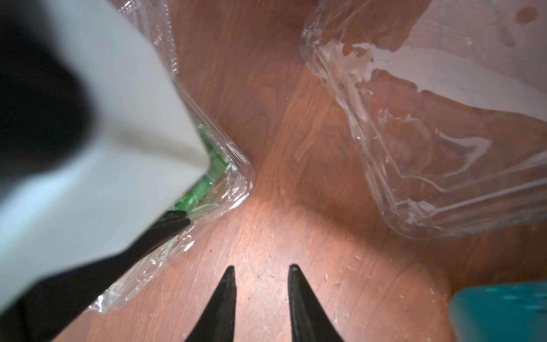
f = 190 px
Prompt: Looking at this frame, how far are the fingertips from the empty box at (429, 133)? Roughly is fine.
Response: Around 13 cm

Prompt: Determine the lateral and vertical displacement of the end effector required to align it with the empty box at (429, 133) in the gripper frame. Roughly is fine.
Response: Right: 11 cm; up: 5 cm

